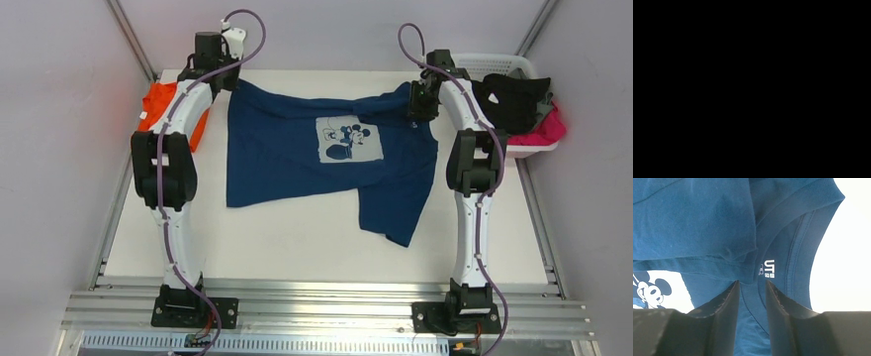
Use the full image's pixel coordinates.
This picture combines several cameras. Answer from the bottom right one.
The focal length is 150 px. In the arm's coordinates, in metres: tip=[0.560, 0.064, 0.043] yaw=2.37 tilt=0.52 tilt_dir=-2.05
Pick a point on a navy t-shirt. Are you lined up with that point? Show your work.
Navy t-shirt: pixel (707, 222)
Where the gripper would land: (753, 278)
Offset right in the image ≈ -0.026 m
Offset up in the image ≈ 0.065 m
Image right, in the arm's axes = (cos(yaw), sin(yaw)) = (cos(2.37), sin(2.37)) = (-0.717, 0.697)
Image up, in the arm's axes = (-sin(yaw), cos(yaw)) = (-0.697, -0.717)
Move = offset right × image right + offset up × image up = -0.026 × (-0.717, 0.697) + 0.065 × (-0.697, -0.717) = (-0.027, -0.065) m
Goal = tip + move = (0.560, 0.064) + (-0.027, -0.065) = (0.533, -0.001) m
Distance to move = √((-0.027)² + (-0.065)²) = 0.070 m
Lined up (within 0.02 m)? 0.070 ≥ 0.02, so no
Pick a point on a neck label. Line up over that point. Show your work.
Neck label: pixel (767, 269)
Where the gripper would land: (753, 278)
Offset right in the image ≈ 0.015 m
Offset up in the image ≈ 0.010 m
Image right, in the arm's axes = (cos(yaw), sin(yaw)) = (cos(2.37), sin(2.37)) = (-0.717, 0.697)
Image up, in the arm's axes = (-sin(yaw), cos(yaw)) = (-0.697, -0.717)
Move = offset right × image right + offset up × image up = 0.015 × (-0.717, 0.697) + 0.010 × (-0.697, -0.717) = (-0.018, 0.003) m
Goal = tip + move = (0.560, 0.064) + (-0.018, 0.003) = (0.542, 0.067) m
Distance to move = √((-0.018)² + 0.003²) = 0.018 m
Lined up to begin with (within 0.02 m)? 0.018 < 0.02, so yes
